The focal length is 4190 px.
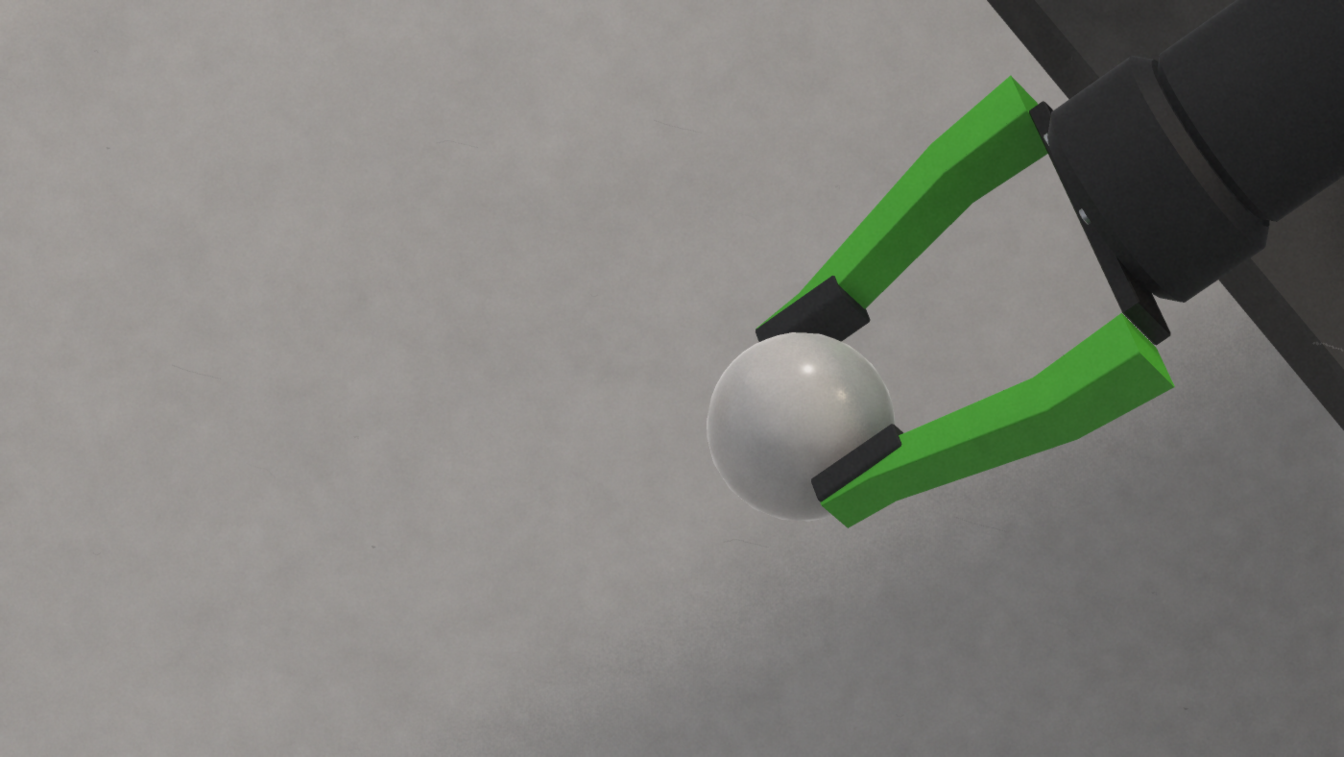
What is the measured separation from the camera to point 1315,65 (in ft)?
3.874

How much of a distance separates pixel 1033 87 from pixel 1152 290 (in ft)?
3.587

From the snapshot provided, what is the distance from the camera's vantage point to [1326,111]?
118.4 cm

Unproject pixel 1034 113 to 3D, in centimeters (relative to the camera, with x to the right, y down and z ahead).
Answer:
(10.9, -7.9, 125.5)

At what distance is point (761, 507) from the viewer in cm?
125.2

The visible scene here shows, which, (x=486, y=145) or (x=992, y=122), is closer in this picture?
(x=992, y=122)

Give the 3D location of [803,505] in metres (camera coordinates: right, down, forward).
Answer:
(0.039, 0.038, 1.245)

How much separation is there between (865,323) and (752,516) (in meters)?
0.881

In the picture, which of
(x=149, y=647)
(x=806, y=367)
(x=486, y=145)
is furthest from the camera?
(x=486, y=145)

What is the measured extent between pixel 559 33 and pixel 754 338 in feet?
0.754

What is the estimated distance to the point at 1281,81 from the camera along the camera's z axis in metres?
1.184

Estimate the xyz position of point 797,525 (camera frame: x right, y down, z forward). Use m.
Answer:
(0.064, 0.075, 2.151)

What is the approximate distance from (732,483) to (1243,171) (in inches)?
7.10

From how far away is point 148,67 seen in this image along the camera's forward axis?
2.319m

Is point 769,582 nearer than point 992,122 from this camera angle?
No

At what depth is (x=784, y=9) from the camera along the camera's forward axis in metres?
2.330

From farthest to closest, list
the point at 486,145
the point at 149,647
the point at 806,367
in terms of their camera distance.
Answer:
1. the point at 486,145
2. the point at 149,647
3. the point at 806,367

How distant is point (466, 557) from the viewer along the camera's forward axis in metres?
2.145

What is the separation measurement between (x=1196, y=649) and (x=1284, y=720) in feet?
0.189

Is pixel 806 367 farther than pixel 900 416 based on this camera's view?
No

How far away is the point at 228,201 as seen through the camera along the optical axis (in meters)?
2.269

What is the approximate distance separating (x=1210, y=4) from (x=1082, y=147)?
34.4cm

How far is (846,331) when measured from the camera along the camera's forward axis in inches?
50.32
